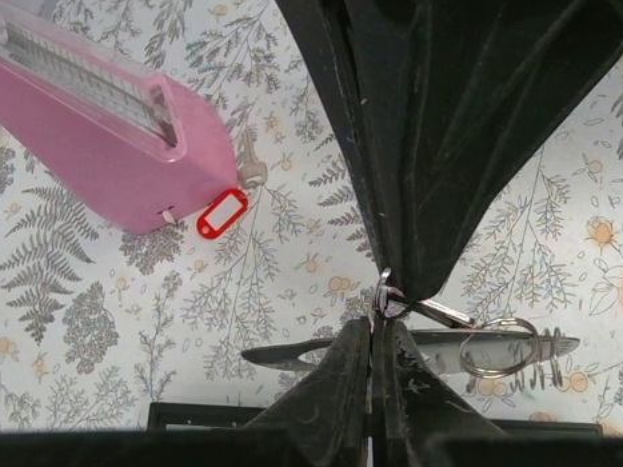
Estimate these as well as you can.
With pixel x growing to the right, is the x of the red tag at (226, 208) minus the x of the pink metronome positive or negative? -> Positive
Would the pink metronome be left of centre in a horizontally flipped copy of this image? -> No
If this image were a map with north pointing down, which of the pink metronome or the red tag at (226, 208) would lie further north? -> The red tag
